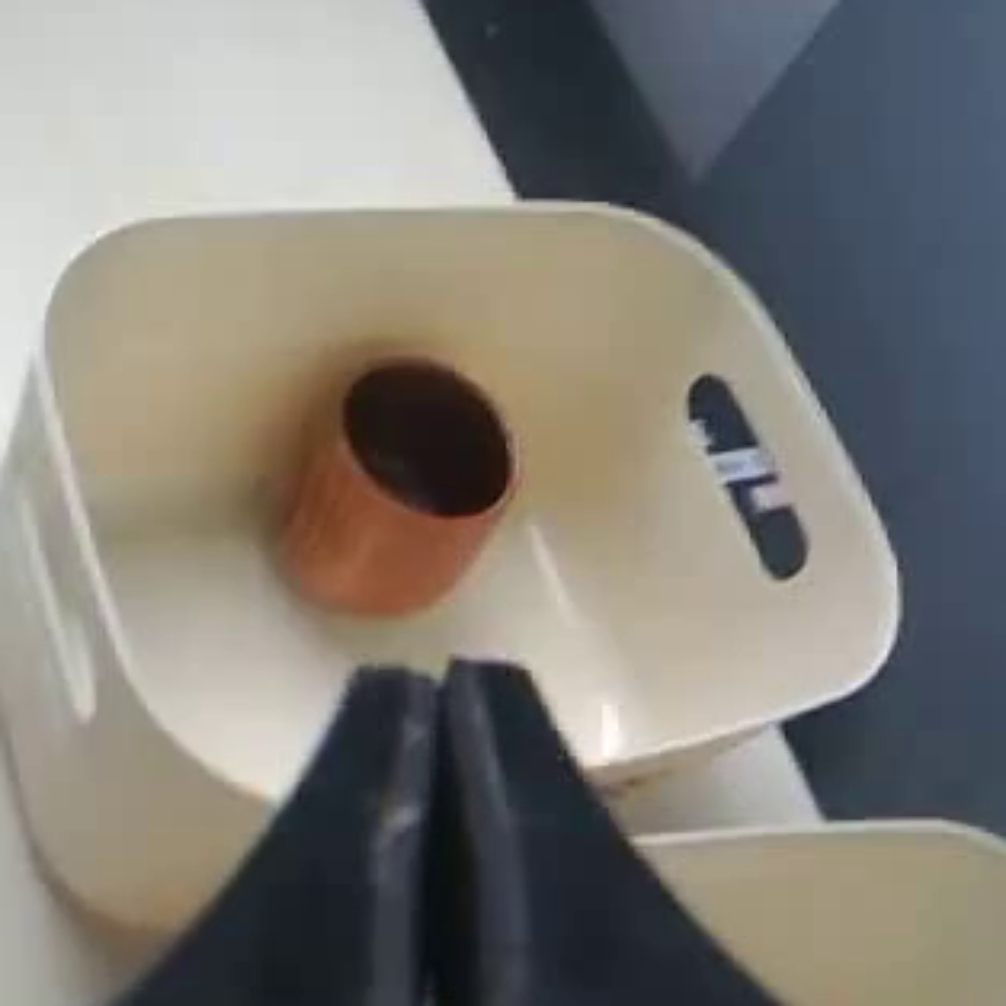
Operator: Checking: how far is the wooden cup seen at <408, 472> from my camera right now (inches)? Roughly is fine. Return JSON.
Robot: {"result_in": 22}
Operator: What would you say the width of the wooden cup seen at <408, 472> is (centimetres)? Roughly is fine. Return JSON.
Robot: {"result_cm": 7}
